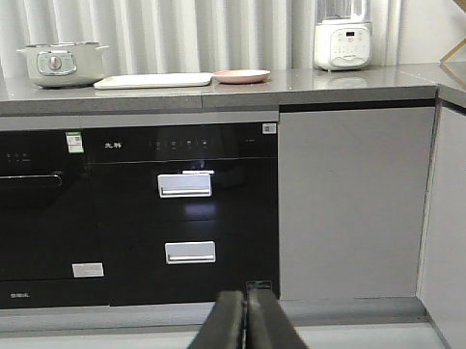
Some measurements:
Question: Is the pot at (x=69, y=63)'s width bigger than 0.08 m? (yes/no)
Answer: yes

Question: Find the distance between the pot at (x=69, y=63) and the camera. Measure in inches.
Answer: Its depth is about 60.4 in.

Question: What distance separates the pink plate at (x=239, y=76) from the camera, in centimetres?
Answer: 153.3 cm, roughly.

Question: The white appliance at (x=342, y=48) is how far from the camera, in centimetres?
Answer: Roughly 171.1 cm.

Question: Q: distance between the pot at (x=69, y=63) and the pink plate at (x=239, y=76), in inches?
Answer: It's about 21.2 in.

